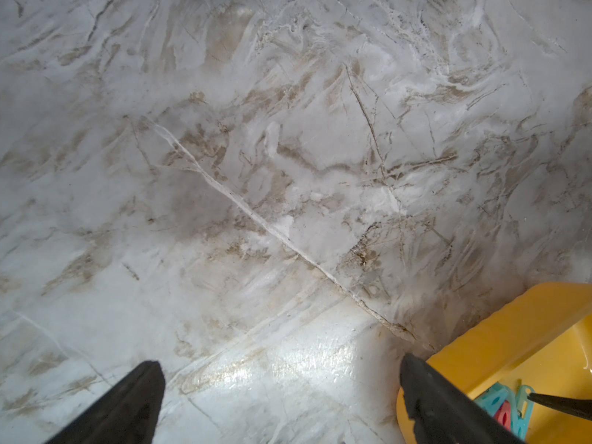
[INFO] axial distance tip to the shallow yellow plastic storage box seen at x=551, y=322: 85 mm
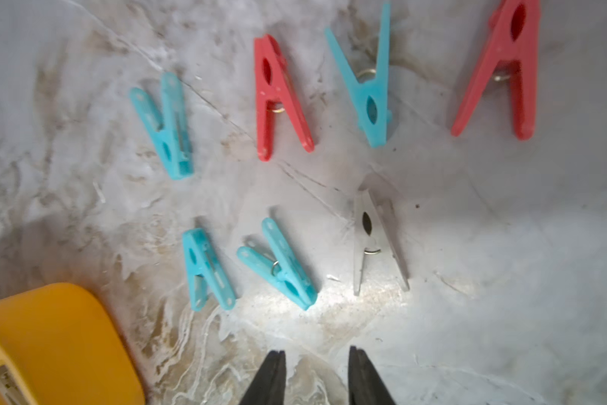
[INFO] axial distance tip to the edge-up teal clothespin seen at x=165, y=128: 93 mm
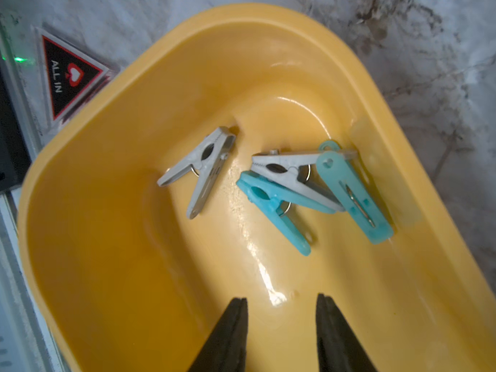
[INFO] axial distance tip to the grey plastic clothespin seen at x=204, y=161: 66 mm
